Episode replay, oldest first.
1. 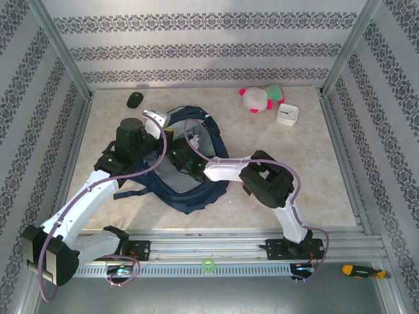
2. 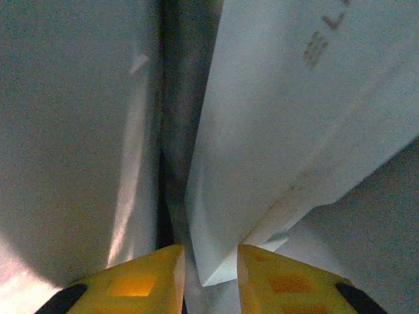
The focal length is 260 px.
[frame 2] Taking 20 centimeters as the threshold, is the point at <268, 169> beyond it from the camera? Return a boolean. false
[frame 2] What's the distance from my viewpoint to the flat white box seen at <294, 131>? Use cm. 5.9 centimeters
